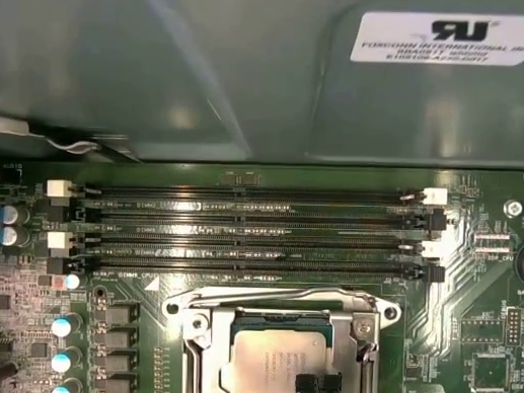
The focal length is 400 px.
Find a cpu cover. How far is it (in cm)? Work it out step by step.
Pixel: (205, 354)
Edges: (183, 365), (379, 365)
Size in pixels = 379 − 183 = 196 px
True size ≈ 8.3 cm
Depth = focal length × true size / size in pixels = 400 × 8.3 / 196 = 16.9 cm
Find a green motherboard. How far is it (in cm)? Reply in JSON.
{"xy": [477, 323], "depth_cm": 17.5}
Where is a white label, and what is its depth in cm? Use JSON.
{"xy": [462, 35], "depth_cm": 6.1}
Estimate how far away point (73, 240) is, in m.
0.158
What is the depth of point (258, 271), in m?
0.172
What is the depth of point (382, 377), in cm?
17.5
